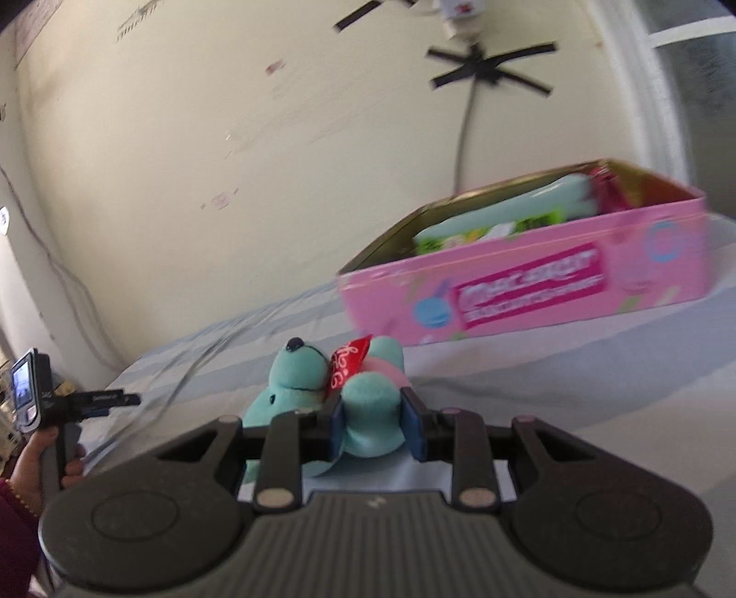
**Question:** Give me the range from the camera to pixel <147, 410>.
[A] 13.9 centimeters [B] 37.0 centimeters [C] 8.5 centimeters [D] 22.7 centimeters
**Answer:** B

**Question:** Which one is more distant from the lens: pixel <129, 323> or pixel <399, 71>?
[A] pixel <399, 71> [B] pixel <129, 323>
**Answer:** B

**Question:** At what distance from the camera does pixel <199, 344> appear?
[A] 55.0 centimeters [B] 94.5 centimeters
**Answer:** A

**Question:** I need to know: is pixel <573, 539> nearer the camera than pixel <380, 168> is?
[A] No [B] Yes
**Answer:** B

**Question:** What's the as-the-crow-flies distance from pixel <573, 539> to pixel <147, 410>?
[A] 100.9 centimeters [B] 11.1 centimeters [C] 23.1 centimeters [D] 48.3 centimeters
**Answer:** D

